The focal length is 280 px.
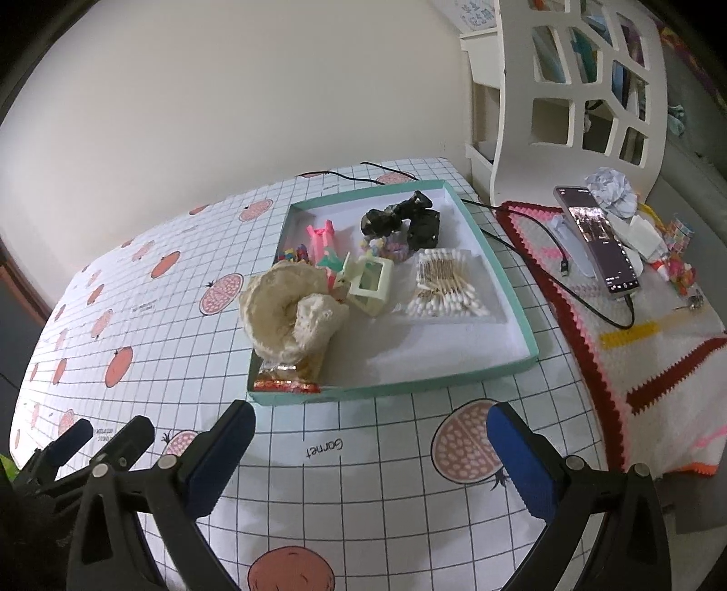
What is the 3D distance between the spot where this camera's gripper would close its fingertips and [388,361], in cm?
10.9

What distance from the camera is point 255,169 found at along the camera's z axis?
55.9 centimetres

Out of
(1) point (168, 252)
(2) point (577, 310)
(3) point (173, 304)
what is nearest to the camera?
(2) point (577, 310)

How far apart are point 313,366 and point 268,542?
149 millimetres

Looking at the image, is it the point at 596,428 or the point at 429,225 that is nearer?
the point at 596,428

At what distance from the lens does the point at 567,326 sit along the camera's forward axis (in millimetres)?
233

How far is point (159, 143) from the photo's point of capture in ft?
1.434

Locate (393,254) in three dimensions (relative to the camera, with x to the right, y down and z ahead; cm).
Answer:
(2.7, -7.2, 29.8)

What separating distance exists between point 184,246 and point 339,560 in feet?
1.792

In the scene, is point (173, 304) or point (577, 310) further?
point (173, 304)

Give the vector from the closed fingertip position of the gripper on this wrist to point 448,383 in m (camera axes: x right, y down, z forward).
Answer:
(0.059, 0.010, 0.071)

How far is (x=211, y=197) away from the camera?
0.589 metres

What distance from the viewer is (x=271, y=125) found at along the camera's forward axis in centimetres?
48.3

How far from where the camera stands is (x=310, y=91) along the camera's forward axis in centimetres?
43.4

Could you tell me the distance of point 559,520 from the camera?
4.1cm

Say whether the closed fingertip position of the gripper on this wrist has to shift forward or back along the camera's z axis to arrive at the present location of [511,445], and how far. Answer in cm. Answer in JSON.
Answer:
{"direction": "back", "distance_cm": 4.6}

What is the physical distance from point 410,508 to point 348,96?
0.676 metres

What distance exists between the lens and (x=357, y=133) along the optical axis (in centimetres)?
52.3

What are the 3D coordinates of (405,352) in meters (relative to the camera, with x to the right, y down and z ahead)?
(0.031, 0.027, 0.240)

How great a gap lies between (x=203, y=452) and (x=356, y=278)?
20.4 cm

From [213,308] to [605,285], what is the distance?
47.6 centimetres

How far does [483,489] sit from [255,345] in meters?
0.193

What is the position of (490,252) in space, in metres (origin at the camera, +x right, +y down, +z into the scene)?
(0.125, -0.070, 0.263)

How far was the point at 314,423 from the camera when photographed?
0.699 ft

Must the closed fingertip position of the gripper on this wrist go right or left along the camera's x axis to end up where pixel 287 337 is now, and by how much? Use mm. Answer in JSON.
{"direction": "left", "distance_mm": 60}

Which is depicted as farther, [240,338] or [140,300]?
[140,300]

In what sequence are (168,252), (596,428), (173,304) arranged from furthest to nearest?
(168,252) > (173,304) > (596,428)
